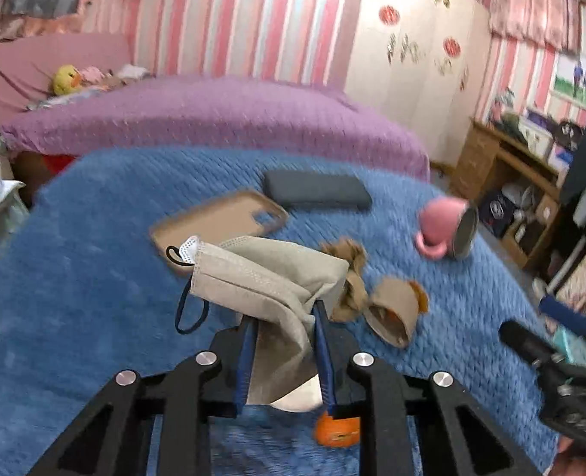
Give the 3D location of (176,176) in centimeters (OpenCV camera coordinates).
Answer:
(-16.0, -8.5, 33.6)

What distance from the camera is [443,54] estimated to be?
1800 mm

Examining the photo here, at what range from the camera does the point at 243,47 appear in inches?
84.37

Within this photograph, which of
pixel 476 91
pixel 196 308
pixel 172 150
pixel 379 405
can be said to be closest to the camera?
pixel 379 405

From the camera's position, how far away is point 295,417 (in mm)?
144

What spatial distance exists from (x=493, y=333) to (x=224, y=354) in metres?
0.294

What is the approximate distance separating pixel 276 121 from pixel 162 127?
41.4cm

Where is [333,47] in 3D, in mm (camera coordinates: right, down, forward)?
(438, -1991, 2232)

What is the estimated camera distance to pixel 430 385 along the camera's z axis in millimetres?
63

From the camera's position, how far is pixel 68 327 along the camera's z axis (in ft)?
0.471

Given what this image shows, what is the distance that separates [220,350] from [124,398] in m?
0.038

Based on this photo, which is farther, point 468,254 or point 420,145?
point 420,145

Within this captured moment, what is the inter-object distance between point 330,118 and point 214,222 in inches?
33.93

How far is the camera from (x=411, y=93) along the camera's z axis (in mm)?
2059

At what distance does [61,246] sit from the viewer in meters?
0.198

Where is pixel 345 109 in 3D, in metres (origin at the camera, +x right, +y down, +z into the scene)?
(0.274, -0.668, 1.253)

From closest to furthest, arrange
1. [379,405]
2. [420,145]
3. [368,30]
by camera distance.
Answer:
[379,405]
[420,145]
[368,30]

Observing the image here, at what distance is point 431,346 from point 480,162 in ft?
7.225

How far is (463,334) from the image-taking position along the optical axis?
22.0 centimetres

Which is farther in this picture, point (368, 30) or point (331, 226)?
point (368, 30)

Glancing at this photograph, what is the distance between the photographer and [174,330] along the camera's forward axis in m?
0.175

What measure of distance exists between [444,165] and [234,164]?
283.9cm

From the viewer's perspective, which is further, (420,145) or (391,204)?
(420,145)
